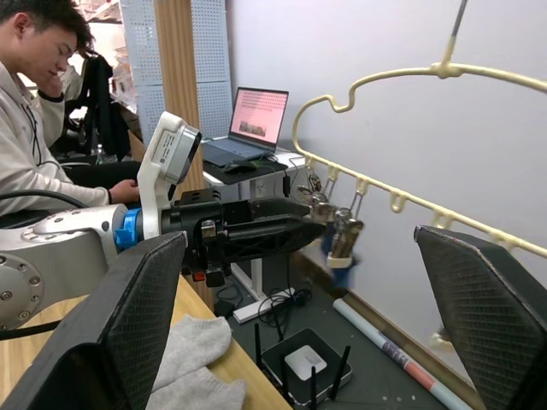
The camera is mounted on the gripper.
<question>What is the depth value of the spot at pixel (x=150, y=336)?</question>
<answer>7.7 centimetres</answer>
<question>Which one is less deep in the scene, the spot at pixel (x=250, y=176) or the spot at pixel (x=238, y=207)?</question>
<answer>the spot at pixel (x=238, y=207)</answer>
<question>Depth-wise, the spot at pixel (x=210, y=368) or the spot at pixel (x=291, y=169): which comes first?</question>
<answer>the spot at pixel (x=210, y=368)</answer>
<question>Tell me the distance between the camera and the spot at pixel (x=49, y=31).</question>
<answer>83.1 centimetres</answer>
